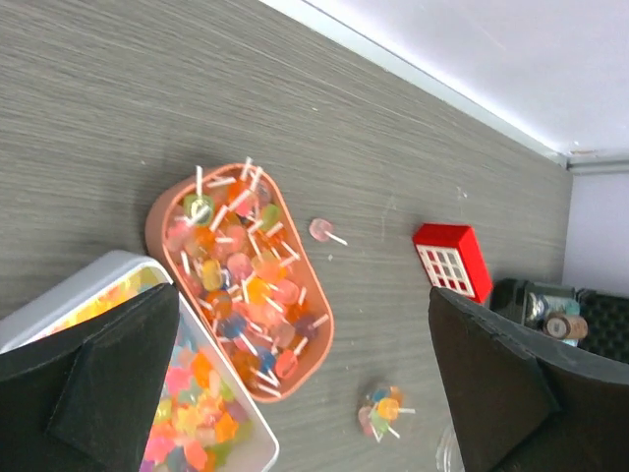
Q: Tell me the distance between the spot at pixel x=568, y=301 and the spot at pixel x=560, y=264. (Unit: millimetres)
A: 163 mm
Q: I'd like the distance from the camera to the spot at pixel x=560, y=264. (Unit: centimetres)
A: 84 cm
